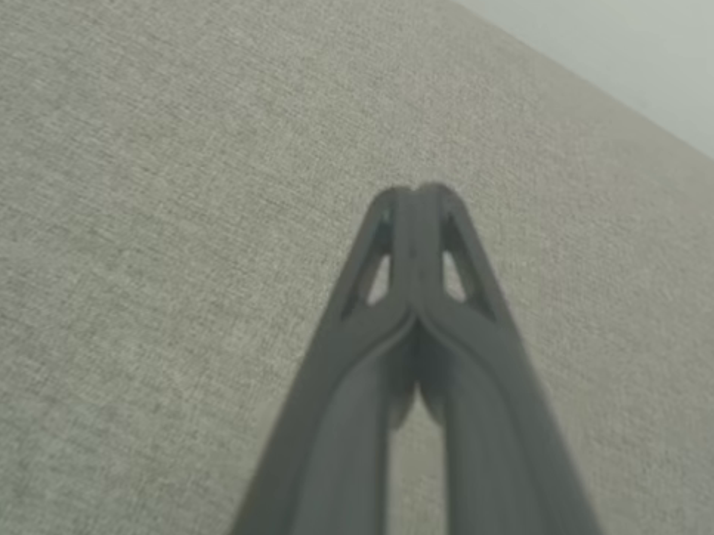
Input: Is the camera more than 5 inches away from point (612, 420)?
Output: yep
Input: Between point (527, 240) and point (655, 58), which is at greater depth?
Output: point (655, 58)
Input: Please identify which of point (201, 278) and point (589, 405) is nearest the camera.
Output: point (201, 278)
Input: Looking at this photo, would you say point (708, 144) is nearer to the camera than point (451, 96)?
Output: nope
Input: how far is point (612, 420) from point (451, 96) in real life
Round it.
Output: about 7 inches
